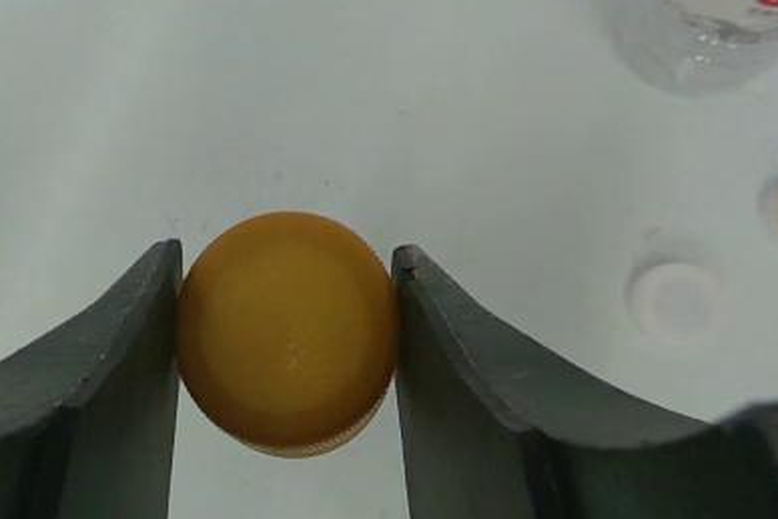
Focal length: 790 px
> With one ping from a sonar on the camera, would it pick up the echo off the white cap located at 672,297 after the one off the round orange cap located at 287,331?
yes
> If the image were rotated 90 degrees clockwise, would the white cap located at 672,297 be above or below the round orange cap located at 287,331?
below
> In a horizontally flipped copy of this photo, which side would the round orange cap located at 287,331 be on compared with the white cap located at 672,297, right or left?
right
